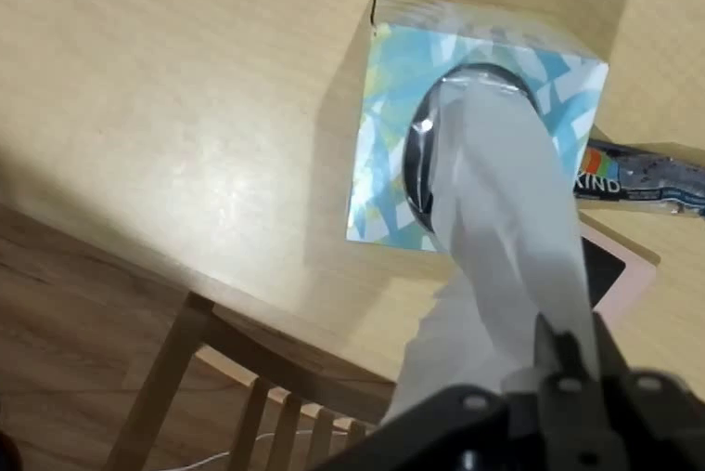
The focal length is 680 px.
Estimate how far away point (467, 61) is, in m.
0.313
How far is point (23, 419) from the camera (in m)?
1.550
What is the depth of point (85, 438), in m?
1.591
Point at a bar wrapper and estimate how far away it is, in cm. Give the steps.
Position in the image: (631, 177)
Opposite edges: (661, 211), (672, 158)
Span in pixels = sqrt((672 - 661)^2 + (211 - 158)^2) = 54 px
Real span ≈ 3.9 cm
Depth = focal length * real span / span in pixels = 680 * 3.9 / 54 = 49.1 cm
